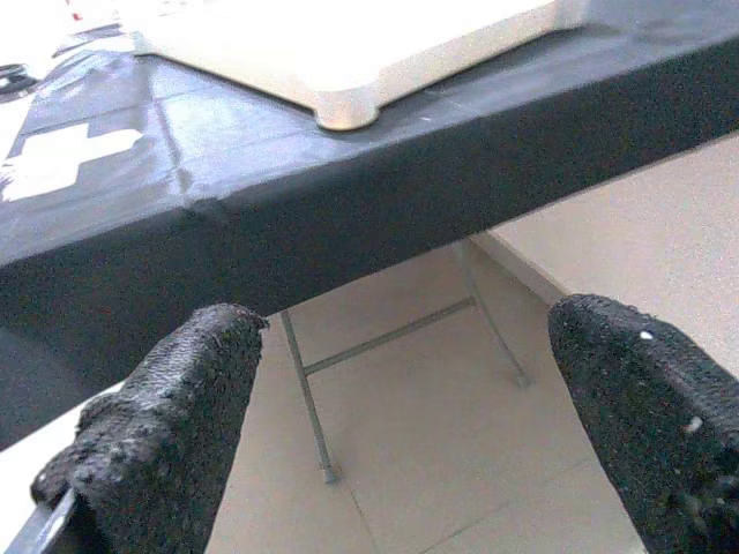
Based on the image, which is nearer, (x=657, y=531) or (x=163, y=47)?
(x=657, y=531)

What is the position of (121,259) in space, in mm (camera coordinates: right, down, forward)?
(-174, -13, 324)

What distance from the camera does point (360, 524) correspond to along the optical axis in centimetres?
88.0

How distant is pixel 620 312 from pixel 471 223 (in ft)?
1.091

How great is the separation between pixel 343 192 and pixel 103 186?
19.6 cm

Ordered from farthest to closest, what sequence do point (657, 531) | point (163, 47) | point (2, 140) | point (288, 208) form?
point (163, 47) → point (2, 140) → point (288, 208) → point (657, 531)

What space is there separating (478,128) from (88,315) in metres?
0.319

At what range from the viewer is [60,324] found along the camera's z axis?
325mm

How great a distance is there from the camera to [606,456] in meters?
0.083

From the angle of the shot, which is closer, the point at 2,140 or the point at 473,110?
the point at 473,110

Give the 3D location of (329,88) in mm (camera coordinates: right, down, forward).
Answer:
(-36, -150, 372)

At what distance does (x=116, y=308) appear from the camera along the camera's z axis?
13.22 inches

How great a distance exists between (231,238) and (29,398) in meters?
0.182

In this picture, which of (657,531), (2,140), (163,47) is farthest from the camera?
(163,47)

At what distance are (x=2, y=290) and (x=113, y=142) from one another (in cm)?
20.1

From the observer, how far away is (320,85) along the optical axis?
38.0 cm

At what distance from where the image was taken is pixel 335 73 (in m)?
0.381

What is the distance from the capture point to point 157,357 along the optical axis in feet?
0.243

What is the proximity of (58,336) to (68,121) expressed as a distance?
0.305 m

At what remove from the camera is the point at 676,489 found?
65 millimetres

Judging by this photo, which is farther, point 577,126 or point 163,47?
point 163,47

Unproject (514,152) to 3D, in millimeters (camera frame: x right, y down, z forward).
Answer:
(115, -104, 390)

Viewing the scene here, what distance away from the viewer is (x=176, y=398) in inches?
2.57
